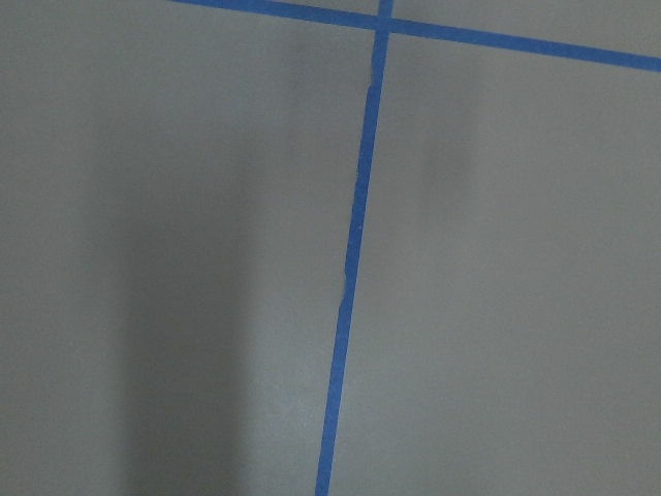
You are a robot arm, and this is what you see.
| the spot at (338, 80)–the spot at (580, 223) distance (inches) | 8.2 |
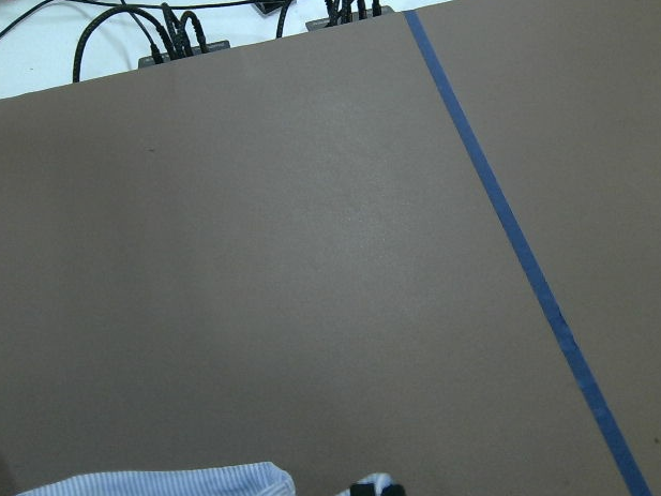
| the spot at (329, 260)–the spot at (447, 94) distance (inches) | 6.2 |
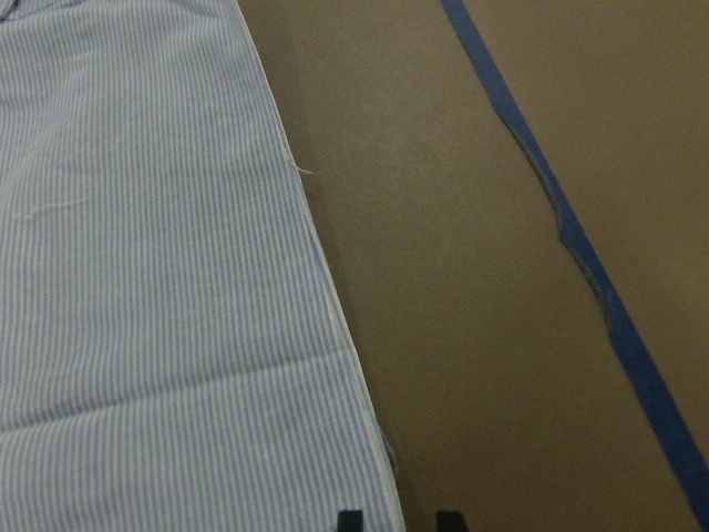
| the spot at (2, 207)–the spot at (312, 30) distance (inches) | 6.6 |
